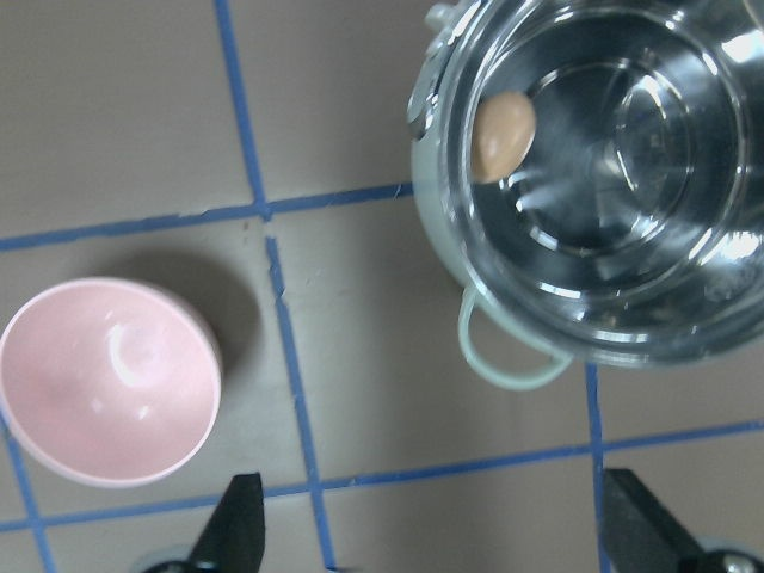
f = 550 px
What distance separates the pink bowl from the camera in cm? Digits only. 43.2
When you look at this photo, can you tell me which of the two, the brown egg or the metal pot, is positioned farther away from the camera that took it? metal pot
